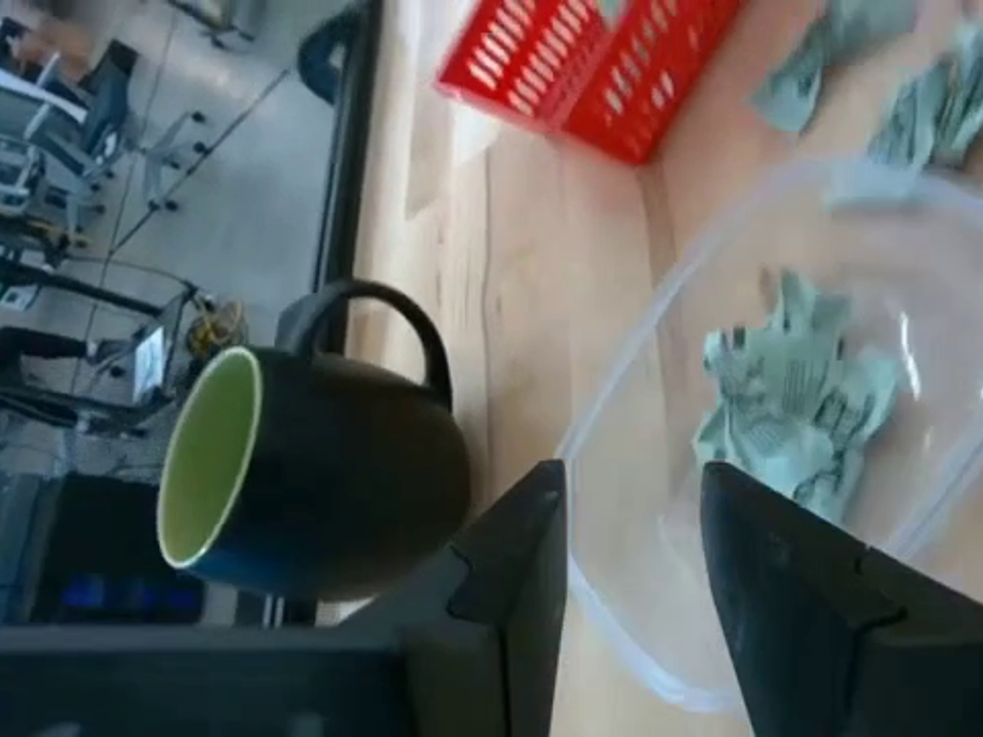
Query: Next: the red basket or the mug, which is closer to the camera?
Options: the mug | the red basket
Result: the mug
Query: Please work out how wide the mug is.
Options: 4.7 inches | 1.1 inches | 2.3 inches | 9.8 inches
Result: 4.7 inches
